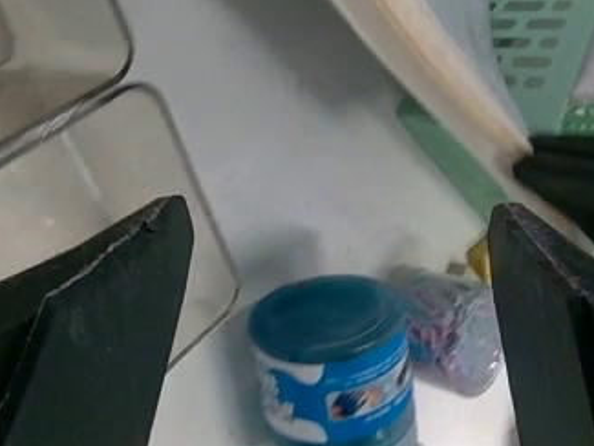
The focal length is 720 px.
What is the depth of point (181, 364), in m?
0.281
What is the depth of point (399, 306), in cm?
29.6
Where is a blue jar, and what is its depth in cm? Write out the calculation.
Pixel: (329, 339)
Endpoints: (261, 396), (412, 381)
Size in the image = √((412 - 261)² + (396 - 381)²) = 152 px
Physical size ≈ 6.1 cm
Depth = focal length × physical size / size in the image = 720 × 6.1 / 152 = 28.9 cm
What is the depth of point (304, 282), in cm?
31.7
